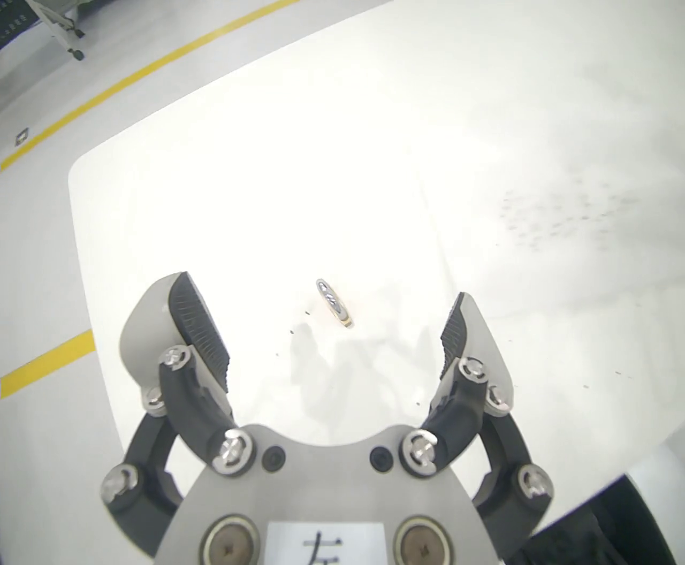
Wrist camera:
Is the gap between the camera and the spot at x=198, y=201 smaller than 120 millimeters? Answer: No.
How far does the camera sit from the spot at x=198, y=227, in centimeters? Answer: 28.2 centimeters.
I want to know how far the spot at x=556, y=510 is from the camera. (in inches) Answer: 7.6 inches.
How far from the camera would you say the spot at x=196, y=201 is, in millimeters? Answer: 290 millimeters.
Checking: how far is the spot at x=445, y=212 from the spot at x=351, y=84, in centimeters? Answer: 19.9 centimeters.
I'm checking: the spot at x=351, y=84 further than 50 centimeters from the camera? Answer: No.
